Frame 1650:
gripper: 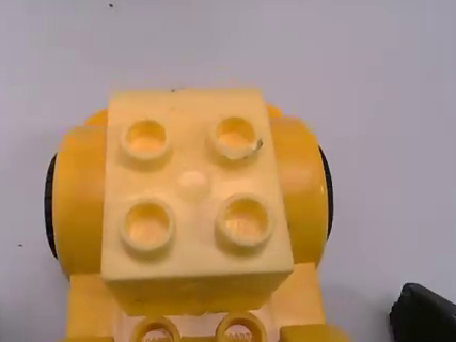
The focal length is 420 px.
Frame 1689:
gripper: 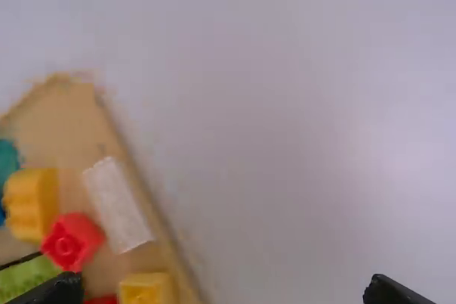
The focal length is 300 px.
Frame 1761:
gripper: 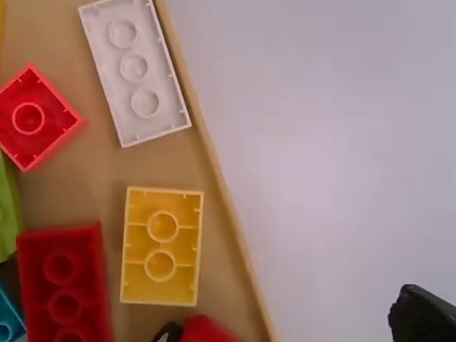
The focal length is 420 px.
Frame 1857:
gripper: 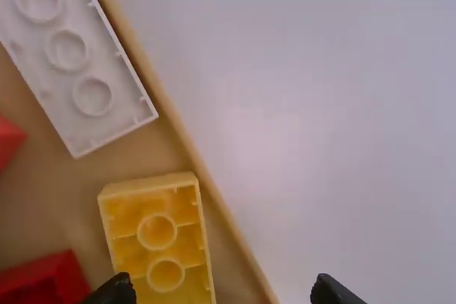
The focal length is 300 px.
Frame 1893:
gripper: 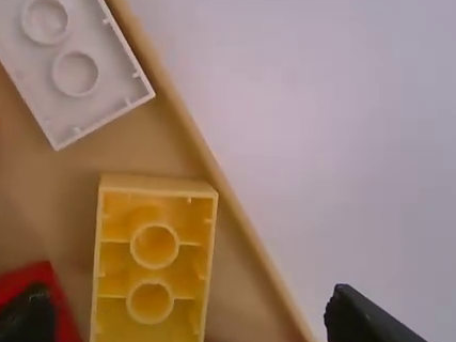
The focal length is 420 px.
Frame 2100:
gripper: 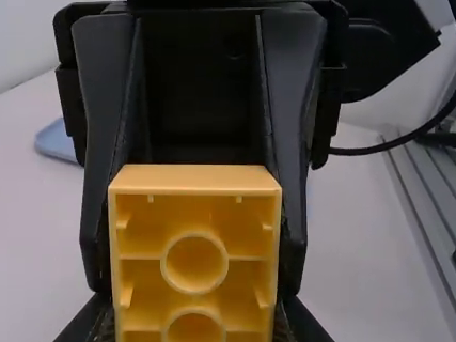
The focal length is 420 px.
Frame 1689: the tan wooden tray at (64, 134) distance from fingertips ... 19.1 centimetres
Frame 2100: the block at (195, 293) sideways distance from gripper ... Right 0.1 centimetres
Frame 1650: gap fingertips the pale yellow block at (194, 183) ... 3.6 centimetres
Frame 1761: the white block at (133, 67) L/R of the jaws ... Left
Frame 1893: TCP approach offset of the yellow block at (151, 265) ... 1.6 centimetres
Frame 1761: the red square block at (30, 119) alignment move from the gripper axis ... Left 6.5 centimetres, then up 1.1 centimetres
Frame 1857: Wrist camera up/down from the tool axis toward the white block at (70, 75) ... Up
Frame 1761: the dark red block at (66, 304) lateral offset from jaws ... Left 5.1 centimetres
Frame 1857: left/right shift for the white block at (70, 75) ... Left 5.0 centimetres
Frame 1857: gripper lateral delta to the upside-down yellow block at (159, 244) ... Left 2.2 centimetres
